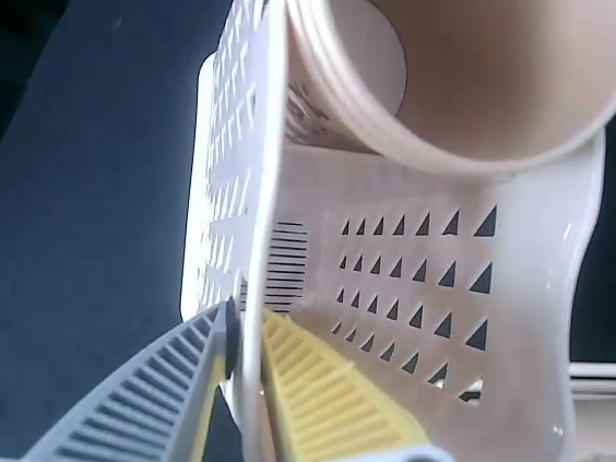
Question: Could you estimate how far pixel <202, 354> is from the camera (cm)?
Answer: 10.6 centimeters

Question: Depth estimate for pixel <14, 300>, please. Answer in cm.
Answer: 35.5 centimeters

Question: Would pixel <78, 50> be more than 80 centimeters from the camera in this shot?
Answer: No

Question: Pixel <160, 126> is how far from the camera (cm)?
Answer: 31.2 centimeters

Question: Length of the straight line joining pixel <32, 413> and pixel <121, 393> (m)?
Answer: 0.325 meters

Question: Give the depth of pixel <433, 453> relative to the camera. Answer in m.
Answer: 0.078 meters

